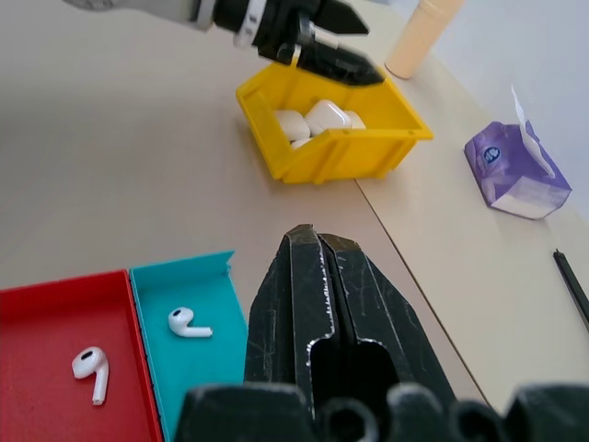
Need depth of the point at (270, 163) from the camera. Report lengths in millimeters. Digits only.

333

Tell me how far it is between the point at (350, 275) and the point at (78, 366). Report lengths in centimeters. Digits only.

20.1

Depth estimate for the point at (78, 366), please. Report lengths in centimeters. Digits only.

20.4

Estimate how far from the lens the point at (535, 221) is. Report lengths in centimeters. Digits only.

50.1

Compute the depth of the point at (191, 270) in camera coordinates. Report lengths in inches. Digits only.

10.1

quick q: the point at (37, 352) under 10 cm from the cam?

No

